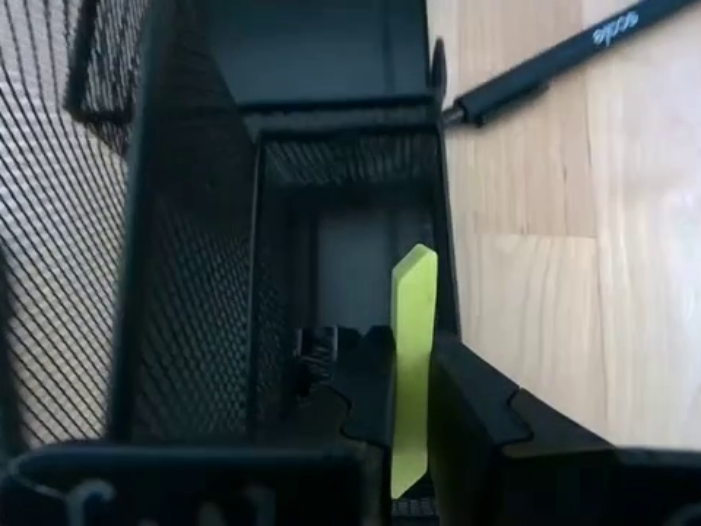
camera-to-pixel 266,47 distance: 18.9 centimeters
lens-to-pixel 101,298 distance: 16.6 centimeters
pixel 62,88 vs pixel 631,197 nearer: Pixel 631,197
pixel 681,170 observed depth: 16.3 centimeters
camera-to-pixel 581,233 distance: 16.0 centimeters
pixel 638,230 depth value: 15.8 centimeters
